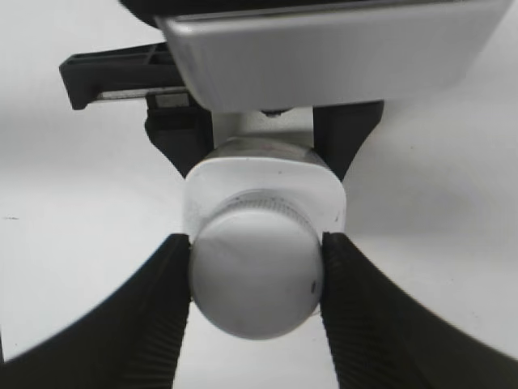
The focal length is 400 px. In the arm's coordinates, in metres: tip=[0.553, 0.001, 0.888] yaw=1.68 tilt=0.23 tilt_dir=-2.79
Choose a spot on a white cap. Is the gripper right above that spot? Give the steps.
White cap: pixel (256, 277)
Spot straight below the gripper: (257, 263)
Error right in the picture ≈ 0.000 m
Error up in the picture ≈ 0.001 m
Picture right, in the arm's axes = (cos(yaw), sin(yaw)) = (cos(1.68), sin(1.68)) = (-0.109, 0.994)
Picture up, in the arm's axes = (-sin(yaw), cos(yaw)) = (-0.994, -0.109)
Move = error right * picture right + error up * picture up = 0.000 * (-0.109, 0.994) + 0.001 * (-0.994, -0.109) = (-0.001, 0.000) m
Goal = tip + move = (0.553, 0.001) + (-0.001, 0.000) = (0.552, 0.001) m
Distance to move = sqrt((-0.001)^2 + 0.000^2) = 0.001 m
Lined up (within 0.02 m)? 0.001 < 0.02, so yes
